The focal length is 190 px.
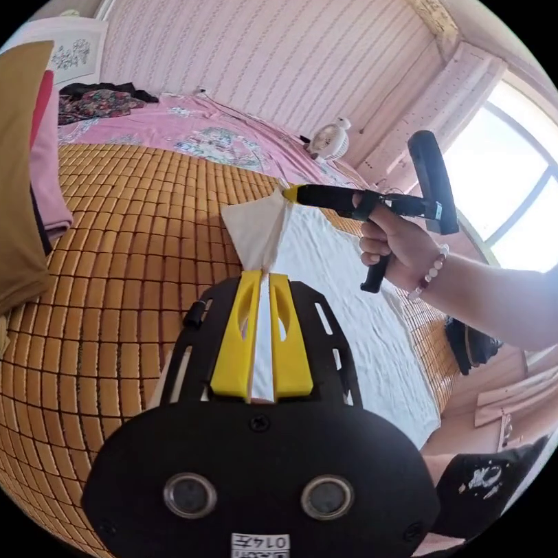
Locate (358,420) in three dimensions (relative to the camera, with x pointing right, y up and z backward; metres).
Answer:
(0.025, -0.043, -0.048)

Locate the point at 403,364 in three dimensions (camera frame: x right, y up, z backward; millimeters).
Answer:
(295, -203, -382)

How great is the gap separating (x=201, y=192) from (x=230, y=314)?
0.363m

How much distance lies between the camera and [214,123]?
682mm

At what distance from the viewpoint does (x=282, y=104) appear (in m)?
1.191

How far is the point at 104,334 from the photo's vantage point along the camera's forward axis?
6.03 inches

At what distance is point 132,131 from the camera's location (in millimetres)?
371

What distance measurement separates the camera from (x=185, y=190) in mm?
337

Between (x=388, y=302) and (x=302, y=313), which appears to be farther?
(x=388, y=302)

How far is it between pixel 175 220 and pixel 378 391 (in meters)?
0.477

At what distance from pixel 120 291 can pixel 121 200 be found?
177 mm

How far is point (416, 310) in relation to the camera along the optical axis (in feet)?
1.872

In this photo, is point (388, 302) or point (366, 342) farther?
point (388, 302)

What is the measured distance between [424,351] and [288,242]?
0.513 meters

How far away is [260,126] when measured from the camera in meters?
0.979

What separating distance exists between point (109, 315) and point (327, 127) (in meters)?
1.308

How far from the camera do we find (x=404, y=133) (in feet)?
4.479

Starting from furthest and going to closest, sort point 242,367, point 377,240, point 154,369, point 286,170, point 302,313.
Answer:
point 286,170, point 377,240, point 154,369, point 302,313, point 242,367

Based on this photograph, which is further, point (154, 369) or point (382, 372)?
point (382, 372)

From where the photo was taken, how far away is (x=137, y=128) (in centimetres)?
38.8

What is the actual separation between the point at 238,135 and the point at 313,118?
45.38 inches

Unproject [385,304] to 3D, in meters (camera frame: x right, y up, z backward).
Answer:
(0.282, -0.068, -0.471)

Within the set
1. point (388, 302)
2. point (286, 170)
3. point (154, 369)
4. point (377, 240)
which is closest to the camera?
point (154, 369)
